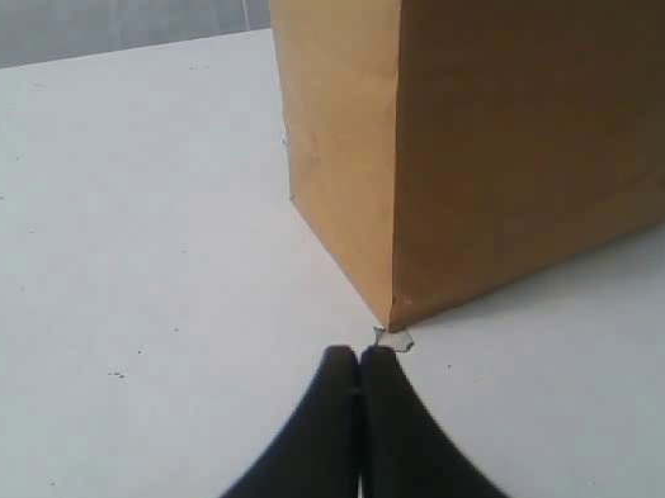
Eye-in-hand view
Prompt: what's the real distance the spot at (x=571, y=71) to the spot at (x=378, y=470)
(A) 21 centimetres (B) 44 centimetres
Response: A

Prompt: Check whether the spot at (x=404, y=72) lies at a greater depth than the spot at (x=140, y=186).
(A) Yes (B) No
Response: B

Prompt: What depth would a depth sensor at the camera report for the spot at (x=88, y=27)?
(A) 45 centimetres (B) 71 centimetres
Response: B

